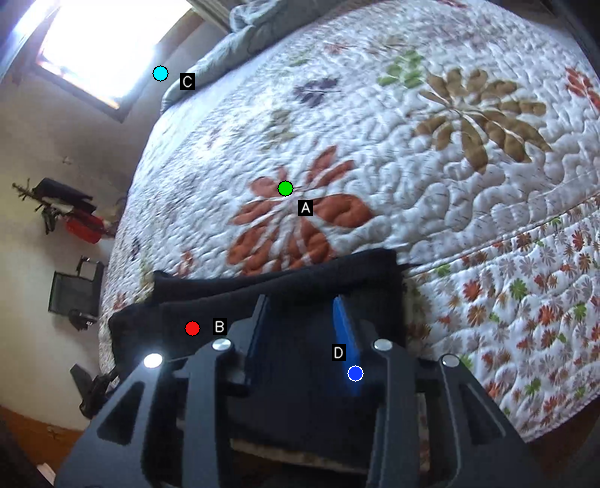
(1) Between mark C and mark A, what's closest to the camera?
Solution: mark A
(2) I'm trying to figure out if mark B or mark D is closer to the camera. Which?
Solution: mark D
